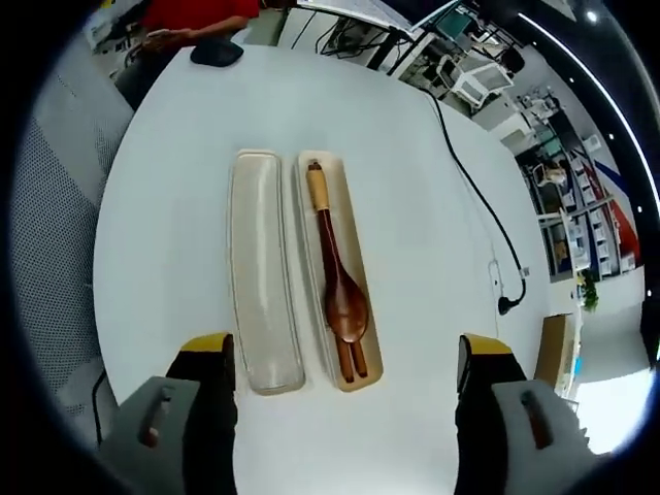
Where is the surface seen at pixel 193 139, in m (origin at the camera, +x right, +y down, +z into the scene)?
(-0.165, -0.115, 0.185)

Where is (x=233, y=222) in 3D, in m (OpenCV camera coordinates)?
(-0.098, -0.018, 0.185)

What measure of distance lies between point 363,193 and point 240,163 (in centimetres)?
14.5

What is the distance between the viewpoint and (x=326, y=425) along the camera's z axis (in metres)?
0.161

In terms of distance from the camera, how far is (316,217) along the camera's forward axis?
21.3cm

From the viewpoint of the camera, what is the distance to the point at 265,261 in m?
0.188

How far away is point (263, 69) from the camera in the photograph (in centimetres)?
25.4

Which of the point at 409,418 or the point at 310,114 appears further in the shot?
the point at 310,114

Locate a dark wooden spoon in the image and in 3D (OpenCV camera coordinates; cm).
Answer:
(345,304), at (0.5, 5.5, 18.6)

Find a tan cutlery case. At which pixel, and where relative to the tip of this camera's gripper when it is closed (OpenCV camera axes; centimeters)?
(350, 254), offset (-0.1, -4.4, 8.1)

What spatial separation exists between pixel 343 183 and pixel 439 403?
1.043 ft

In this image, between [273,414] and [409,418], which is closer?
[273,414]

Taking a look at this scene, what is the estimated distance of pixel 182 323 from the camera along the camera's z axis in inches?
5.56

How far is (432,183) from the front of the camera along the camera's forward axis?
32.0 cm

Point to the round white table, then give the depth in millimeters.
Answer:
(413, 124), 356 millimeters

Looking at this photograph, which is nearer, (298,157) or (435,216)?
(298,157)

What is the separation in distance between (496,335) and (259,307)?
1.329 ft

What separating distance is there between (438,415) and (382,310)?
198 mm

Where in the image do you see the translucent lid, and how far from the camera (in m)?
(263, 268), 0.185 m

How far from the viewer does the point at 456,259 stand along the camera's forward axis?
294 millimetres

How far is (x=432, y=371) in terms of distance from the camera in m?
0.227
